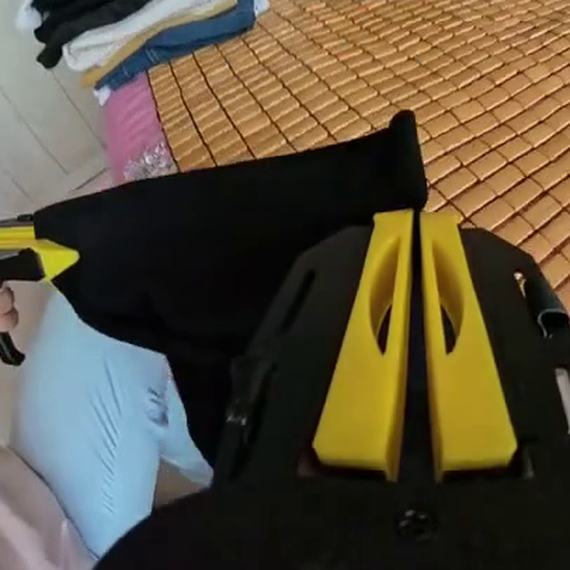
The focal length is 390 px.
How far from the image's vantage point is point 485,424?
0.060 meters

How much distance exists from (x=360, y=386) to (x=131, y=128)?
1.868 feet

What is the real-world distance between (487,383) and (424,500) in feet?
0.086

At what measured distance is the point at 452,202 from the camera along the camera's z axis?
12.67 inches

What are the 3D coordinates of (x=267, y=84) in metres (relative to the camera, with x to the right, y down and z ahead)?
(-0.035, -0.252, 0.475)

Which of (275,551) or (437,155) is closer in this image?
(275,551)

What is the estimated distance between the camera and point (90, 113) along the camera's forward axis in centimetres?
121.7

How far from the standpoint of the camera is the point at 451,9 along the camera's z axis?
1.520 ft

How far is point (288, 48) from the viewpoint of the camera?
507mm

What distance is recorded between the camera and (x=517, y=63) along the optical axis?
373 millimetres

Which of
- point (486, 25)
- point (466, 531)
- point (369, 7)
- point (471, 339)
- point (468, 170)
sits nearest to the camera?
point (466, 531)

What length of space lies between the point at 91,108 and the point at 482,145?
130.2cm

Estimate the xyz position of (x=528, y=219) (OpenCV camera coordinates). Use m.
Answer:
(0.208, -0.053, 0.291)

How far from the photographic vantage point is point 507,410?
0.060m

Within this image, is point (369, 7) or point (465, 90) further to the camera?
point (369, 7)

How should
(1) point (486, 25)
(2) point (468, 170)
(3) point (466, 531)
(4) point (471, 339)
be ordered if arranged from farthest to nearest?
(1) point (486, 25), (2) point (468, 170), (4) point (471, 339), (3) point (466, 531)

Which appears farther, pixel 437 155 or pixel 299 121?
pixel 299 121

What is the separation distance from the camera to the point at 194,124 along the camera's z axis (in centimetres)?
48.2

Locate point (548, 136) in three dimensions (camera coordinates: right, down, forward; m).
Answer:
(0.266, -0.150, 0.321)

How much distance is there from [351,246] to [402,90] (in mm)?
386

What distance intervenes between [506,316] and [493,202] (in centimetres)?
28.4

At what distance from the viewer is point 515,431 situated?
57 mm

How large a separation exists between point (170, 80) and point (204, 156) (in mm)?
209
